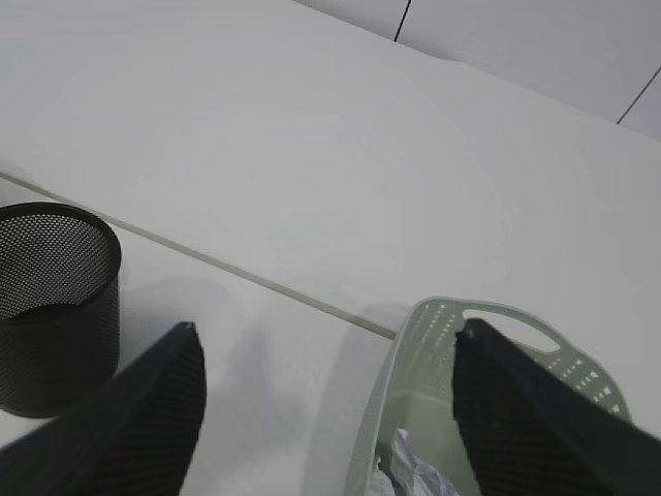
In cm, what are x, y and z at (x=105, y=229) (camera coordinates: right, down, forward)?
(-13.1, 0.1, 29.4)

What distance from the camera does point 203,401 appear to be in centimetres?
11.5

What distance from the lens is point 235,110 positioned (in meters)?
0.594

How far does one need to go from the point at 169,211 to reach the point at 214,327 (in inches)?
5.04

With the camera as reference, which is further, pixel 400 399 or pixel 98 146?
pixel 98 146

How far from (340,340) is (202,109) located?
1.056 ft

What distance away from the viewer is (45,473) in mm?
63

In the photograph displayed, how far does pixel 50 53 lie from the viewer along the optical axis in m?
0.574

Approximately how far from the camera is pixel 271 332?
15.59 inches

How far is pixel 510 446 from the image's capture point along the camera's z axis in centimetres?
8.8

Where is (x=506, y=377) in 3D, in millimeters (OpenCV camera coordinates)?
(31, 26, 90)

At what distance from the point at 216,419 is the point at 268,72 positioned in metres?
0.470

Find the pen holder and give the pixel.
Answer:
(52, 301)

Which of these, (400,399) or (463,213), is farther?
(463,213)

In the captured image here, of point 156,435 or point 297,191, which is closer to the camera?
point 156,435

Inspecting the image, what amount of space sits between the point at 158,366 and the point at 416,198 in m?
0.493

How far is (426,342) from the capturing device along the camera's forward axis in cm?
36.6

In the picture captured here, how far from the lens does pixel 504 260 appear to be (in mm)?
530
